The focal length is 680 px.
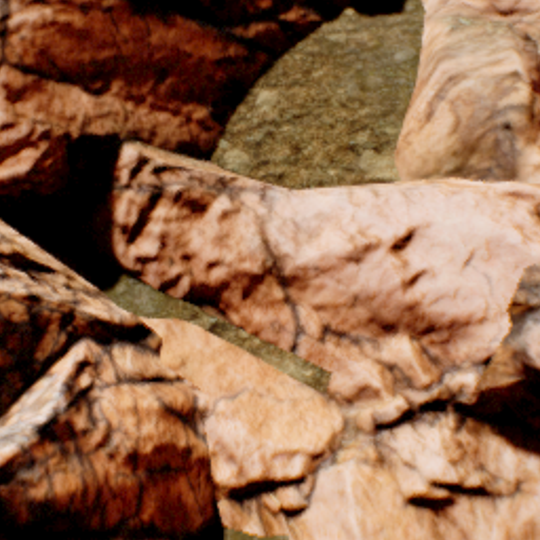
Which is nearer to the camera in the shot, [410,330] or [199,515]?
[199,515]

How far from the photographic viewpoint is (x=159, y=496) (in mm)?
13880

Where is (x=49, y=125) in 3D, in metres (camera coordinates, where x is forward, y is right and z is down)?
(17.80, -6.07, -3.99)

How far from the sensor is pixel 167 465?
14348 millimetres

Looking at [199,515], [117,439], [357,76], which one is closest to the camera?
[117,439]

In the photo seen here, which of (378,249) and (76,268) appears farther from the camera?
(76,268)

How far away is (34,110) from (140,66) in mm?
3507

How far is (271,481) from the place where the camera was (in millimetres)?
15218

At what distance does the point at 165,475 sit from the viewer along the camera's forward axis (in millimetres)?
14188

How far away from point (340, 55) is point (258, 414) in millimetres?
11995

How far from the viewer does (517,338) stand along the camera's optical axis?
1464 centimetres

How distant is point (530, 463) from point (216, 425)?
265 inches

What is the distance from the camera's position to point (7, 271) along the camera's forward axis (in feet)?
48.7

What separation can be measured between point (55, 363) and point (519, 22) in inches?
676

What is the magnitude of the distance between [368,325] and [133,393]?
18.6ft

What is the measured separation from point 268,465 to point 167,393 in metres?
2.73

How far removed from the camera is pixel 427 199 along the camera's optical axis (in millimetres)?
16644

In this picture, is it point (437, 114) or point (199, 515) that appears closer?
point (199, 515)

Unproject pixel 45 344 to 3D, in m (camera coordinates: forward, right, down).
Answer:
(14.28, -4.84, 1.55)

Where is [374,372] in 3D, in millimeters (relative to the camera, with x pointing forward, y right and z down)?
(16031, 2339, 2286)

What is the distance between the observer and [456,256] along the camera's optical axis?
15797mm

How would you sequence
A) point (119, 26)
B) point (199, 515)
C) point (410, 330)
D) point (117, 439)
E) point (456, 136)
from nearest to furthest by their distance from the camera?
point (117, 439) < point (199, 515) < point (410, 330) < point (456, 136) < point (119, 26)

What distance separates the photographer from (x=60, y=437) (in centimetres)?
1264
